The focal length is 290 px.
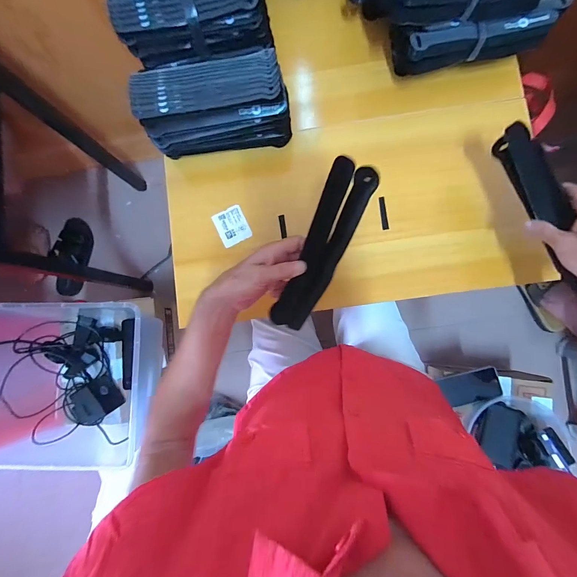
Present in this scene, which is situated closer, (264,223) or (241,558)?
(241,558)

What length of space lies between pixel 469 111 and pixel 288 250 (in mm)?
355

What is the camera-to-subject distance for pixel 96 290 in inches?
41.80

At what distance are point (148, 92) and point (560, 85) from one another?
89.7cm

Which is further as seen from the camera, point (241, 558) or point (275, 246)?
point (275, 246)

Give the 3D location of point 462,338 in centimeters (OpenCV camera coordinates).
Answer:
(55.8, 15.8, 91.5)

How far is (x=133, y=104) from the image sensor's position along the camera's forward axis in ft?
1.349

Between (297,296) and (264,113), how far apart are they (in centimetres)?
27.6

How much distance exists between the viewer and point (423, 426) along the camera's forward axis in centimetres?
28.1

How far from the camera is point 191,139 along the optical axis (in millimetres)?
458

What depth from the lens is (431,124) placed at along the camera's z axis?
0.450m

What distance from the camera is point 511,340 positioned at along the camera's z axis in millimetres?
887

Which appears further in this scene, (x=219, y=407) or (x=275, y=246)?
(x=219, y=407)

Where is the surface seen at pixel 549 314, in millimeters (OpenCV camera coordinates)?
(782, 78, 844)

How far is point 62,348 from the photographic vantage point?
26.15 inches

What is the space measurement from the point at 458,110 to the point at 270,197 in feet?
1.059

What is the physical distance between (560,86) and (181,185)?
2.924ft

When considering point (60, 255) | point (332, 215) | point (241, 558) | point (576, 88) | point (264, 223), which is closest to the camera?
point (241, 558)

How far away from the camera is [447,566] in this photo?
16.2 cm

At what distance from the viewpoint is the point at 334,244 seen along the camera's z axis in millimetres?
337

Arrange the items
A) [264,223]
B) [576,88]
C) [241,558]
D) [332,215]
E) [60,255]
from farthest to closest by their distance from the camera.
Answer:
[60,255], [576,88], [264,223], [332,215], [241,558]

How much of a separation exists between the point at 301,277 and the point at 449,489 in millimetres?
232

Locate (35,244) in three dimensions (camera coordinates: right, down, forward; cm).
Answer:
(-79.1, -13.7, 96.5)
